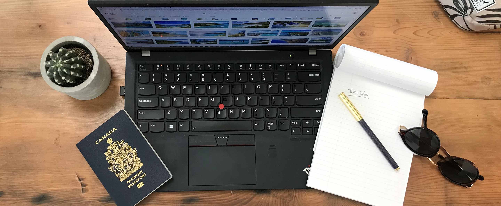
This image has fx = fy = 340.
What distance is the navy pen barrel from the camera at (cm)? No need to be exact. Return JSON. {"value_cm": 50}
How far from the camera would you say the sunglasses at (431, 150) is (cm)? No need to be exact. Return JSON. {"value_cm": 51}
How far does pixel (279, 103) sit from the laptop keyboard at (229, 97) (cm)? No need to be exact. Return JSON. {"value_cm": 7}
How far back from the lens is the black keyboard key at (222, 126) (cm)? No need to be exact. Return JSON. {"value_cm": 50}
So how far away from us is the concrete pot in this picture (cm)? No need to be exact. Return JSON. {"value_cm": 47}
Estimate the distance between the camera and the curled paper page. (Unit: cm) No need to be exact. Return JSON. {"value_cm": 51}
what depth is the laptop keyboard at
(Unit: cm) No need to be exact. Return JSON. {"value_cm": 51}
